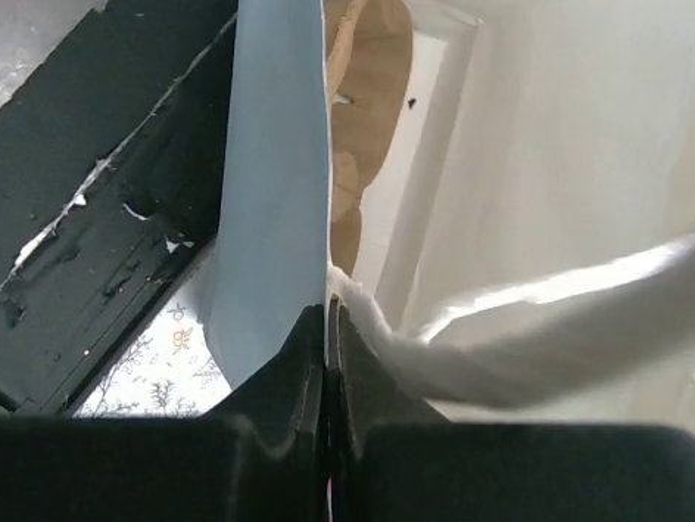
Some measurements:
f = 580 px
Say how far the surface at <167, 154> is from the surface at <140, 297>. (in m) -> 0.08 metres
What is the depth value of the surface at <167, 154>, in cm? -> 32 centimetres
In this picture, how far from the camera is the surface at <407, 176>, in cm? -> 27 centimetres
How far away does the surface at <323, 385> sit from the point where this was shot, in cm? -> 10 centimetres
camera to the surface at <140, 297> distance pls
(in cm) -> 33 centimetres
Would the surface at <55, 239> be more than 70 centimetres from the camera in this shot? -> Nope
